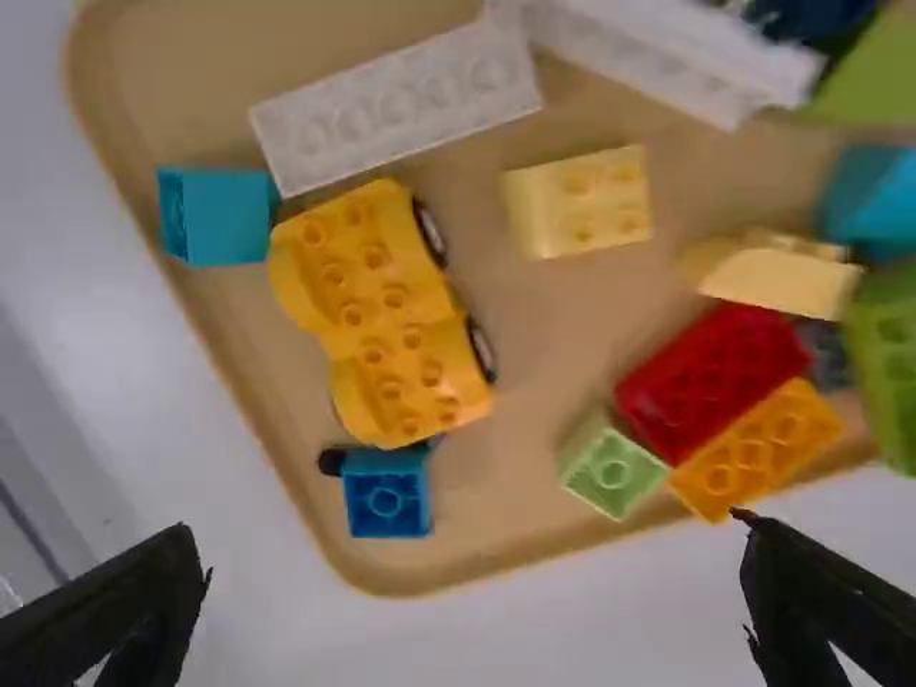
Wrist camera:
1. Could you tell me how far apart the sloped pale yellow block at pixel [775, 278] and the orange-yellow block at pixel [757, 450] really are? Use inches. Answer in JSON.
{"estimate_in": 2.8}
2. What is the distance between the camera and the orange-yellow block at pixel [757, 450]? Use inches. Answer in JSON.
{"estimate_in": 8.4}
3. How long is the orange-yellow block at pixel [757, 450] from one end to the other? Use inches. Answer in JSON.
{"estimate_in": 2.6}
